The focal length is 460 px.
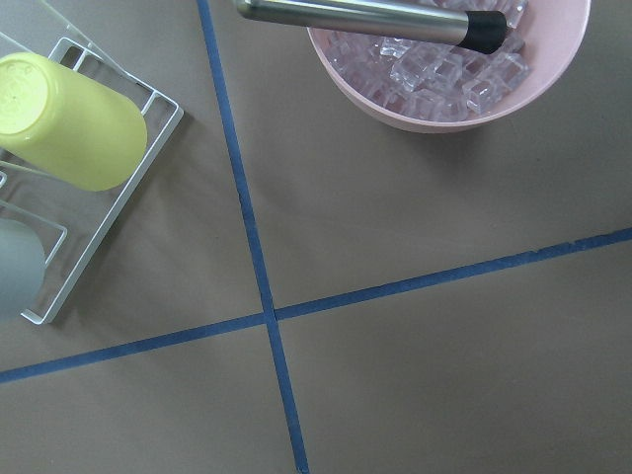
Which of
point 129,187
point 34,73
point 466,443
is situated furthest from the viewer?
point 129,187

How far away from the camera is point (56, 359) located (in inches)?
15.93

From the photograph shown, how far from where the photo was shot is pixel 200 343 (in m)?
0.400

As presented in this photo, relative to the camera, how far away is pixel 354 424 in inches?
15.29

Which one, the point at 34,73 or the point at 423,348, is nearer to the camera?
the point at 34,73

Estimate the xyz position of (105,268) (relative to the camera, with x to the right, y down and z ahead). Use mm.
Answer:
(-188, 25, 410)

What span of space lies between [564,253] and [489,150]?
0.357ft

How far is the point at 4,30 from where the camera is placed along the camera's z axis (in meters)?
0.433

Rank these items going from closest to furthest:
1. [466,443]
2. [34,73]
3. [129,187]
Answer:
1. [34,73]
2. [466,443]
3. [129,187]

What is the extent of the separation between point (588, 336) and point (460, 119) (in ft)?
0.693

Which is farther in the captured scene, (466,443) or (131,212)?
(131,212)

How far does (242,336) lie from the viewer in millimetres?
399

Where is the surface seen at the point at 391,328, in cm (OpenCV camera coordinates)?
(6.4, 7.6, 39.4)

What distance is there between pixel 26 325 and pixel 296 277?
24.6cm

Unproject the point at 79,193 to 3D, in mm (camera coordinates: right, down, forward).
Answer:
(-214, -42, 415)

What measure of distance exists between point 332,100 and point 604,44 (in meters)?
0.247

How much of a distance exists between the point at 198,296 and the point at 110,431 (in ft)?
0.454

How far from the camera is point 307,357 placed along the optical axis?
395 millimetres

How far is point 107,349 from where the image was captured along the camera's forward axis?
40.3cm

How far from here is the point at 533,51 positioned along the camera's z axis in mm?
363

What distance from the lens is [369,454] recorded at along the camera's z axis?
0.386 meters

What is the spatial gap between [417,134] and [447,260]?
4.47 inches

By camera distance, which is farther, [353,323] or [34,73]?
[353,323]
